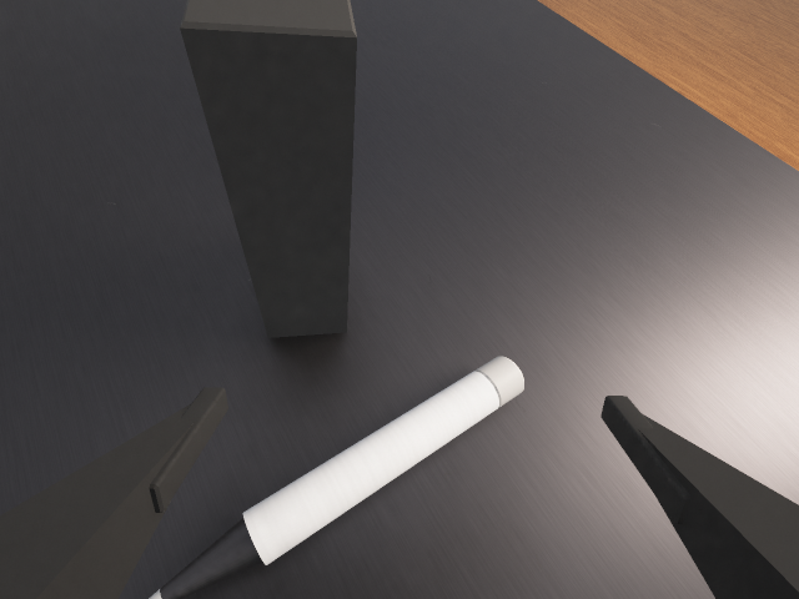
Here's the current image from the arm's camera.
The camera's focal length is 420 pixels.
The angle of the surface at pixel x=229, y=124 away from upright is 0 deg.
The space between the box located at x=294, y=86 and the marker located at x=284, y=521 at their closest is 0.042 m.
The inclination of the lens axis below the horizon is 55 deg.
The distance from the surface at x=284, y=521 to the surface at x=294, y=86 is 0.113 m.
